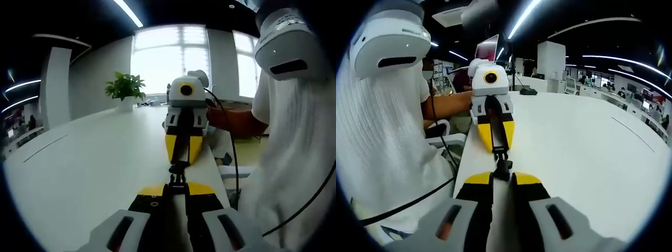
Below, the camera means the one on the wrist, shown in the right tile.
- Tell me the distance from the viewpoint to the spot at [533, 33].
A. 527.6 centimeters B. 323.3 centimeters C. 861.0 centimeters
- B. 323.3 centimeters
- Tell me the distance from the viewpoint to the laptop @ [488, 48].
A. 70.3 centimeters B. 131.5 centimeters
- A. 70.3 centimeters
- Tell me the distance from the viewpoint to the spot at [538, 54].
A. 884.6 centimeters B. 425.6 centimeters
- B. 425.6 centimeters
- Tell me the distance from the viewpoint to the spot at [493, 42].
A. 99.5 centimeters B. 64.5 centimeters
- B. 64.5 centimeters
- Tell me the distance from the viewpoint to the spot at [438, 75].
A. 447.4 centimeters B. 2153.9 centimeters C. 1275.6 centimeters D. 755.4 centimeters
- A. 447.4 centimeters
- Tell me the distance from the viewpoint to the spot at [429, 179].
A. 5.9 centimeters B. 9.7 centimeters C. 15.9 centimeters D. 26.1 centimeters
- C. 15.9 centimeters
